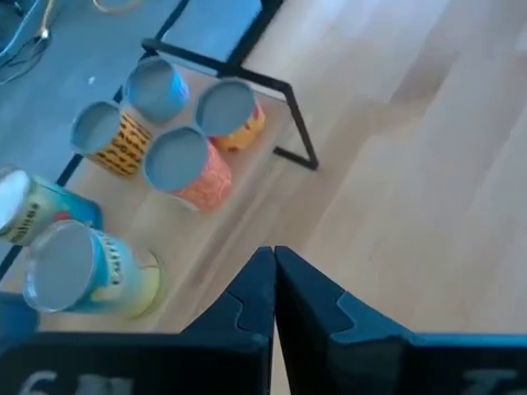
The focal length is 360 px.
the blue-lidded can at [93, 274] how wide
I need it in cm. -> Approximately 6.0 cm
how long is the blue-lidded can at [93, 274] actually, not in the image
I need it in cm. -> Approximately 10.8 cm
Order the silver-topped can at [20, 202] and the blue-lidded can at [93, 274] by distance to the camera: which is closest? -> The blue-lidded can
